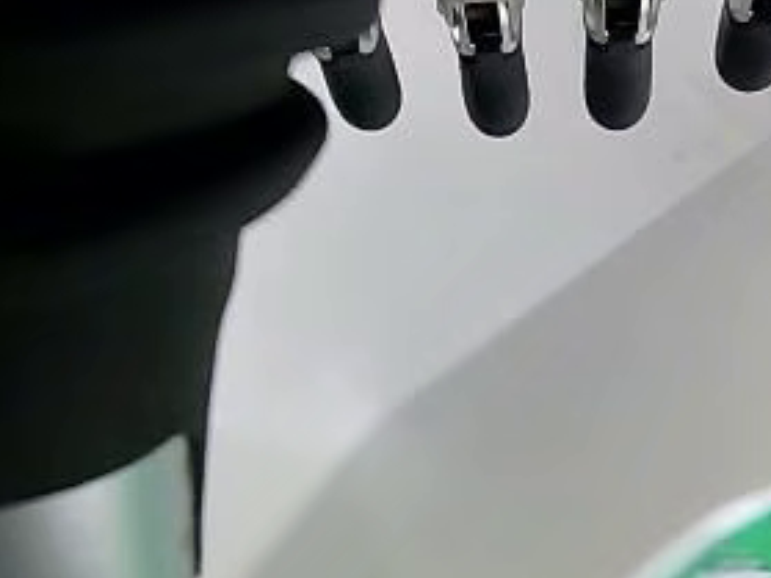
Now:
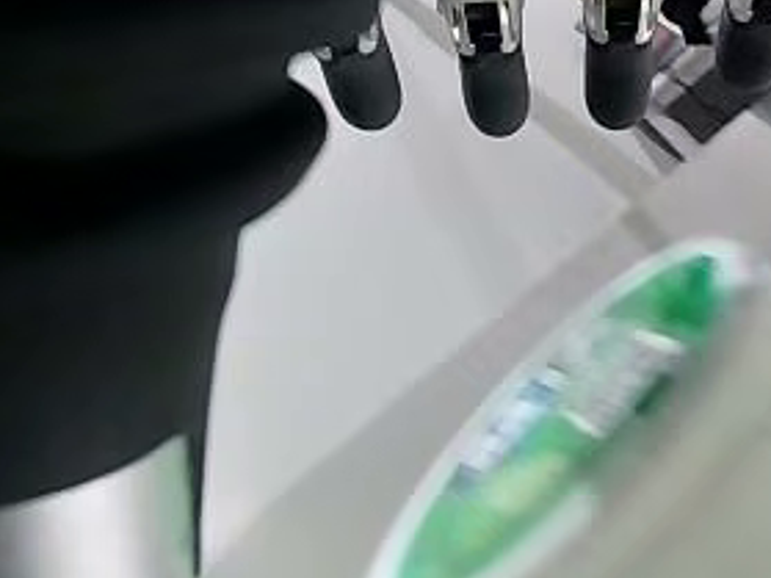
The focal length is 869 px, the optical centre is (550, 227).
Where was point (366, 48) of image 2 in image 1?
on the gripper
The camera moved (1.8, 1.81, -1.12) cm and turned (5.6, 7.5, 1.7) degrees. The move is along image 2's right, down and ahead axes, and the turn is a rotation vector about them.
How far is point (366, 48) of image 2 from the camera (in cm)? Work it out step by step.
Same point in image 1: it moves with the camera, so can't triangulate
Depth ~ 17.4 cm
